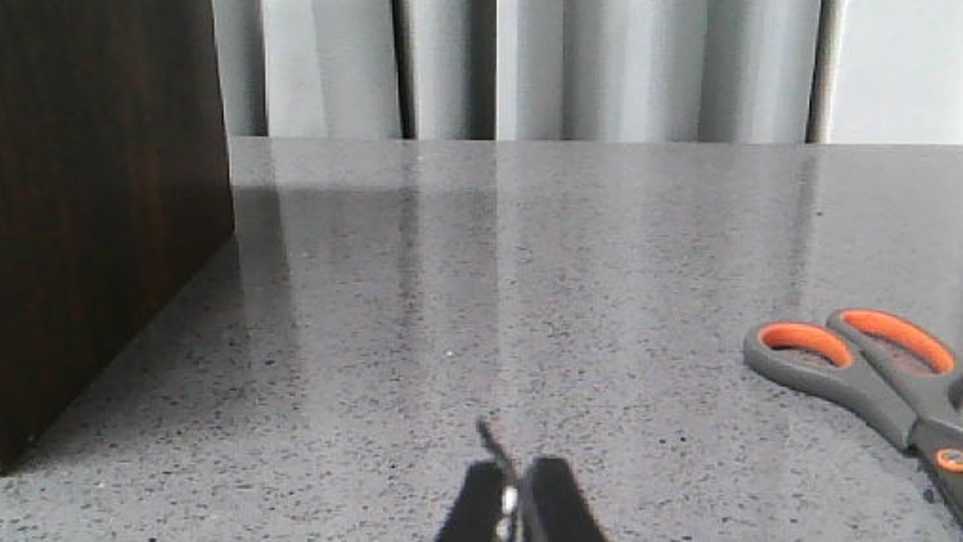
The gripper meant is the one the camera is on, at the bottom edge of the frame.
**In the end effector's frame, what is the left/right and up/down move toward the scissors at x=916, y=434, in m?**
right 0.134, down 0.091

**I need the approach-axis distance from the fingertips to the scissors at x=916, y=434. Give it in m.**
0.175

